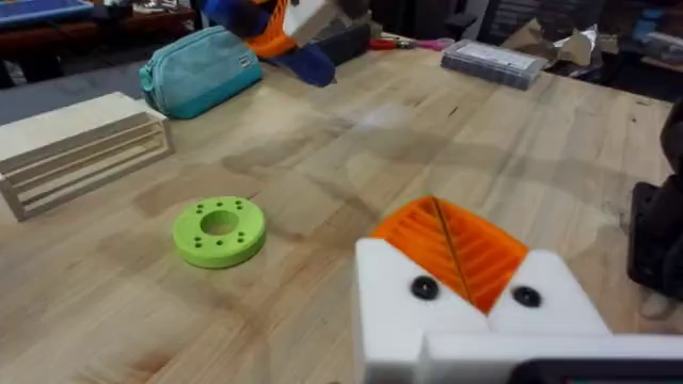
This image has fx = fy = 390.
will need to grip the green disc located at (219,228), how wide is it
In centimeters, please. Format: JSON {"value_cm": 8.4}
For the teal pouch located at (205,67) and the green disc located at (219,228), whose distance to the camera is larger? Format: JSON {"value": "teal pouch"}
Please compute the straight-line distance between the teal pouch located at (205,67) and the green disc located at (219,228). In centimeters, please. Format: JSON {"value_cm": 31.8}
